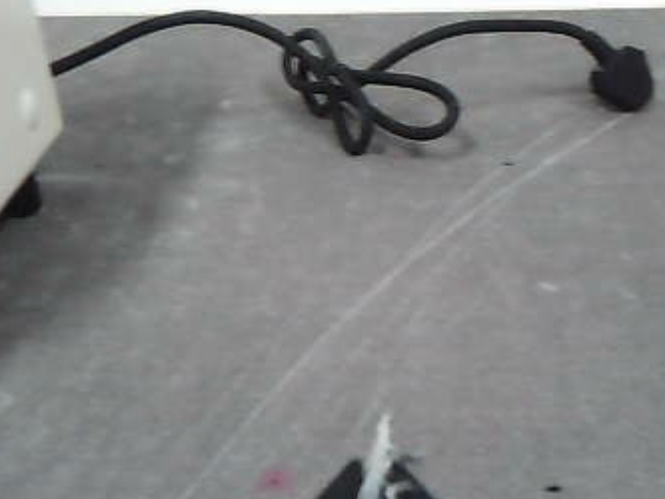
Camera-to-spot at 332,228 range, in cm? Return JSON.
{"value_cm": 43.3}
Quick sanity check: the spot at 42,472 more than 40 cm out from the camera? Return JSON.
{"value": false}
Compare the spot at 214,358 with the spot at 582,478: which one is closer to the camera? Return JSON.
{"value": "spot at 582,478"}
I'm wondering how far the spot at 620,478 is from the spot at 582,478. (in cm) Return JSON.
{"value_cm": 1.2}
